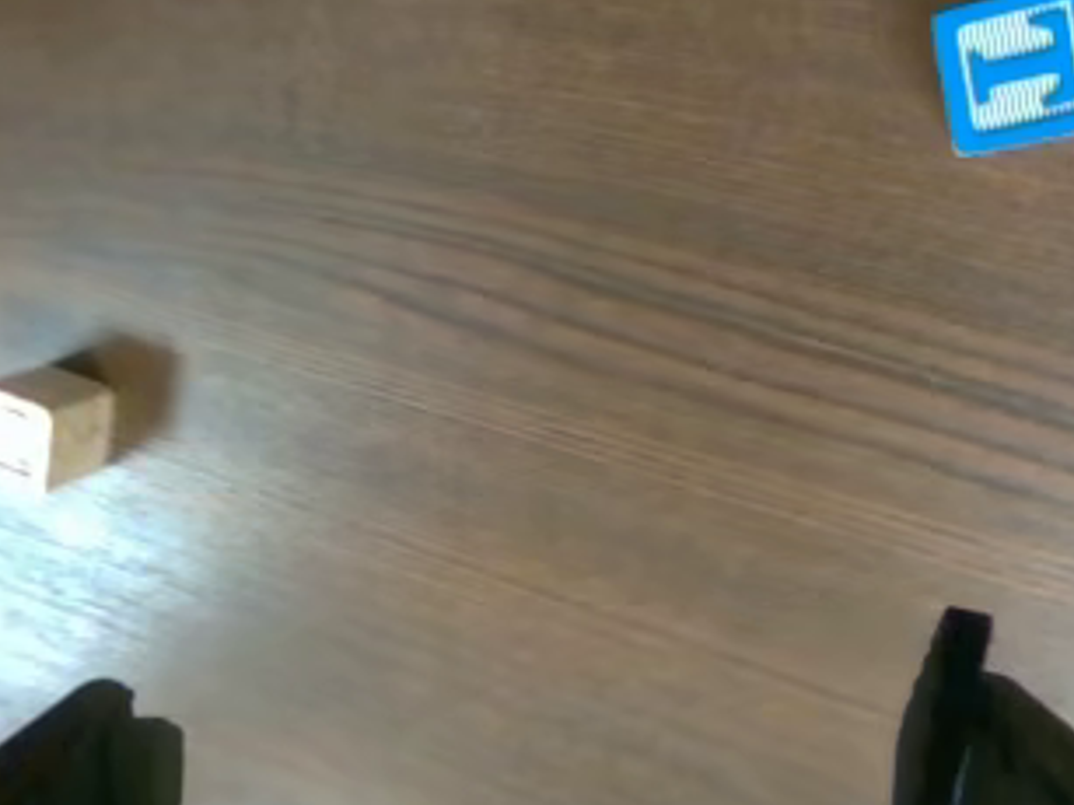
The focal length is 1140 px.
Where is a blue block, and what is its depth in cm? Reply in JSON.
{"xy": [1023, 57], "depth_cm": 22.7}
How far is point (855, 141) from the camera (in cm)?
27.1
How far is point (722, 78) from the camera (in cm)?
28.1
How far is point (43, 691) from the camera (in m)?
0.421
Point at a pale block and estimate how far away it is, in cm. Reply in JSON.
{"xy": [43, 411], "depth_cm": 35.3}
